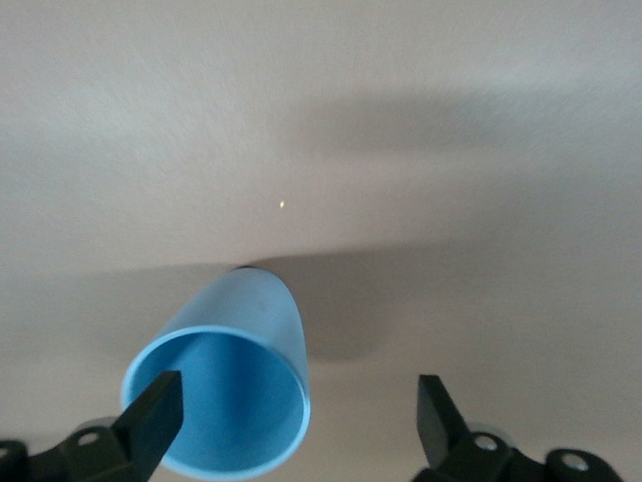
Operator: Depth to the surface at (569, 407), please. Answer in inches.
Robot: 11.6in
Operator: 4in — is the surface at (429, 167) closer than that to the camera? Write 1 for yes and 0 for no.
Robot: 0
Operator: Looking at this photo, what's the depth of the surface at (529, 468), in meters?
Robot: 0.102m
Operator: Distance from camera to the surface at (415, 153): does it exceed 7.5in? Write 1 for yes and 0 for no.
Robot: 1
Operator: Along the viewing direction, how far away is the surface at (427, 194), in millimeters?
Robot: 249mm
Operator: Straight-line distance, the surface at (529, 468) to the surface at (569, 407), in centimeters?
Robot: 24.1cm
